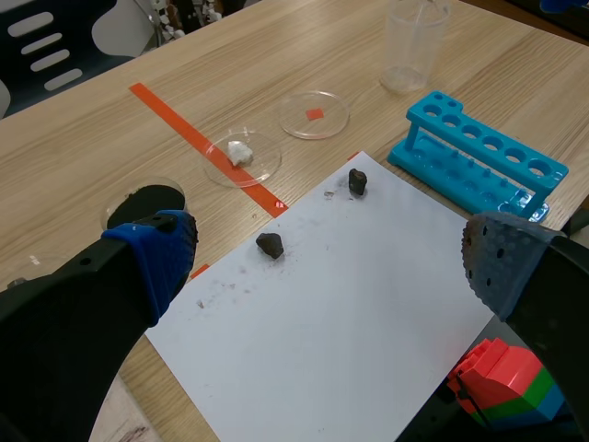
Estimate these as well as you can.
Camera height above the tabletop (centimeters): 30.3
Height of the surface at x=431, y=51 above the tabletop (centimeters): 5.5
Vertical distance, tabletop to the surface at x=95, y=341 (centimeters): 22.5
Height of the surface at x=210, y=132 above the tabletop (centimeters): 0.0
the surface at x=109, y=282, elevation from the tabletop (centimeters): 23.0
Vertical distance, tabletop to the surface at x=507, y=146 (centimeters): 7.3
